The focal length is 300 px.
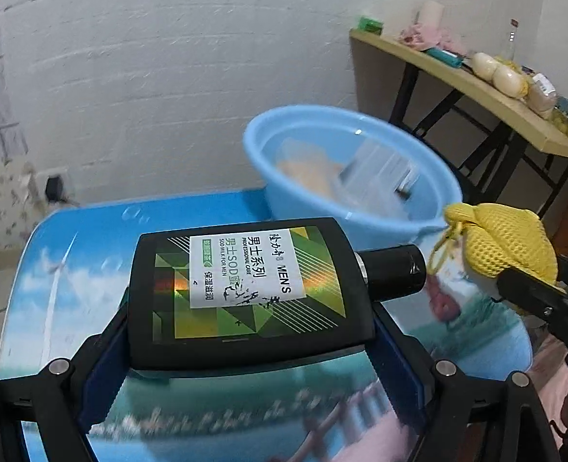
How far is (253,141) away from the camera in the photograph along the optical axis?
28.7 cm

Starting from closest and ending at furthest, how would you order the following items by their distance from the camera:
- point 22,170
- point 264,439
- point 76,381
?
point 76,381 < point 264,439 < point 22,170

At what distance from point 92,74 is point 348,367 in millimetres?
739

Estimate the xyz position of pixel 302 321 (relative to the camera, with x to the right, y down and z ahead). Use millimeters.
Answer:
(7, 30, 97)

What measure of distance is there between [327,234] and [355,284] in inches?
0.94

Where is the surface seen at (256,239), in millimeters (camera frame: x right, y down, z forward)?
(-11, 3, 115)

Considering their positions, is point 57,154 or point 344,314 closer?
point 344,314

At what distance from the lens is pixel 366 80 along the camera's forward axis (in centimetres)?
80.0

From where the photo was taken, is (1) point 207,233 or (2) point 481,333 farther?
(2) point 481,333

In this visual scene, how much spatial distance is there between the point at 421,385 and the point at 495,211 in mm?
148

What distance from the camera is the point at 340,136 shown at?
1.349 feet

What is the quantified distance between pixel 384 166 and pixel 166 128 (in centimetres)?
59.7

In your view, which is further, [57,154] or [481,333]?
[57,154]

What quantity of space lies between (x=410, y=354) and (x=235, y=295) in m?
0.061

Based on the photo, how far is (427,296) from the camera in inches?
11.93

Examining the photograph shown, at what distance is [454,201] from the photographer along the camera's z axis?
11.12 inches

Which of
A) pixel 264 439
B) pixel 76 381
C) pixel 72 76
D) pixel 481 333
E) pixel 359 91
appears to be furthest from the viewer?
pixel 359 91

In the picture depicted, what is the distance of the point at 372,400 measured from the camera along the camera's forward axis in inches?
8.33

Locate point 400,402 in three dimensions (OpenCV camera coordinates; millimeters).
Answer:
(37, 51, 74)

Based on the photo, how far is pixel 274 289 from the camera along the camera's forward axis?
0.103 metres

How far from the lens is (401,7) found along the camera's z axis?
641 millimetres

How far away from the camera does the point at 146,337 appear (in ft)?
0.280

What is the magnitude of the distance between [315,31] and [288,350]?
30.93 inches
